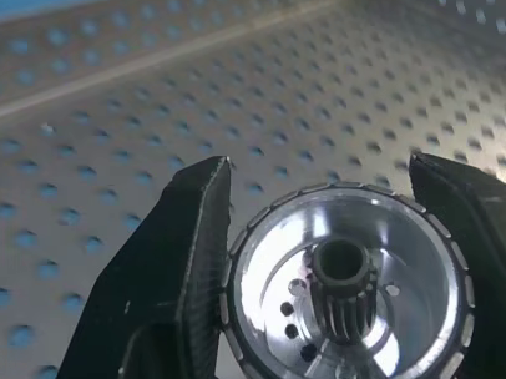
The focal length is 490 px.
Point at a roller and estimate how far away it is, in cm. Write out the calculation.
Location: (342, 307)
Opposite edges: (222, 303), (472, 303)
Span in pixels = 472 - 222 = 250 px
Physical span: about 3.7 cm
Distance = focal length * physical span / span in pixels = 490 * 3.7 / 250 = 7.3 cm
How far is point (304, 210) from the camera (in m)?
0.087
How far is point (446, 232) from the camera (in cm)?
7.6
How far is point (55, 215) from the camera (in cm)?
16.9
